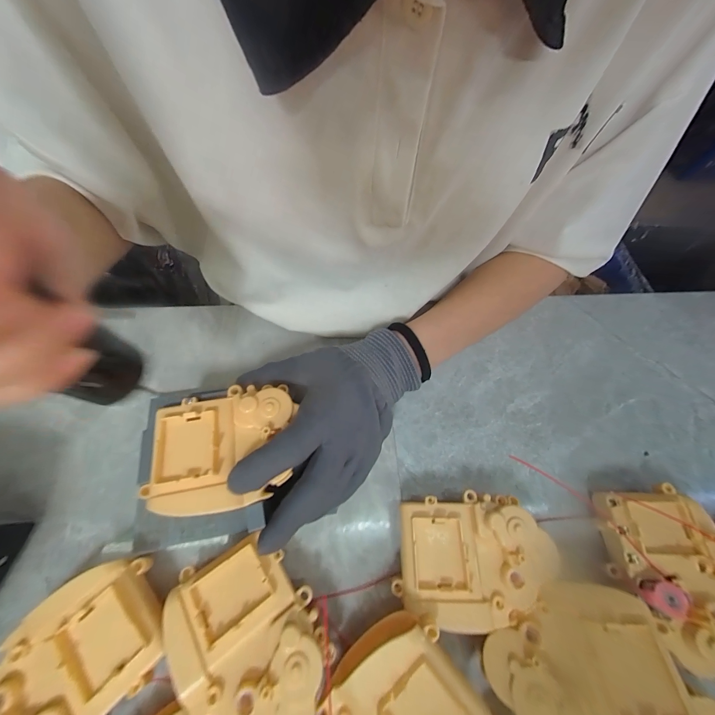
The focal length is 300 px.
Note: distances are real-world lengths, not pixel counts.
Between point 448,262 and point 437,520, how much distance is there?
0.621ft

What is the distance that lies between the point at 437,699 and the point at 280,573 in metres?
0.104

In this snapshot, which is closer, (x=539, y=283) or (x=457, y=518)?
(x=457, y=518)

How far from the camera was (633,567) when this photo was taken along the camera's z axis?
205 millimetres

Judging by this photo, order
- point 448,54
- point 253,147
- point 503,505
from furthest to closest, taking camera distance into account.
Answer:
point 503,505
point 253,147
point 448,54

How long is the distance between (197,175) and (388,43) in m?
0.120

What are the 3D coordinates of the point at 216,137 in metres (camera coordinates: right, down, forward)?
(-0.074, -0.115, 0.158)

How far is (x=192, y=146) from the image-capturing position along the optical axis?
0.163 metres

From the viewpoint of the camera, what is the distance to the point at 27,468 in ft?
0.753

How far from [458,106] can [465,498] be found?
0.237 metres

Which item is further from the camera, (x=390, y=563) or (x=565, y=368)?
(x=565, y=368)

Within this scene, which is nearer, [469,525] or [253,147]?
[253,147]

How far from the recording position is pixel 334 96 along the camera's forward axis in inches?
5.80

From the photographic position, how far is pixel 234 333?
28.7 cm

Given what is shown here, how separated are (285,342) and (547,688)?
0.936 feet

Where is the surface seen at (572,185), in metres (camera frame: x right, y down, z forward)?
(0.152, -0.122, 0.214)

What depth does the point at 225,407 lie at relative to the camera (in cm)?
19.8

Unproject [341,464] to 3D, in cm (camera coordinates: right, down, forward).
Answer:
(-1.0, 6.8, 19.1)

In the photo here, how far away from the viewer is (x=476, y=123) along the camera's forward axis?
162 millimetres

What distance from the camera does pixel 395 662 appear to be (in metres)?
0.162

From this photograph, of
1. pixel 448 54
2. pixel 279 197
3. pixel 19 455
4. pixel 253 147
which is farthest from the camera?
pixel 19 455

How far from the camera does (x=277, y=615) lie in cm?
17.9
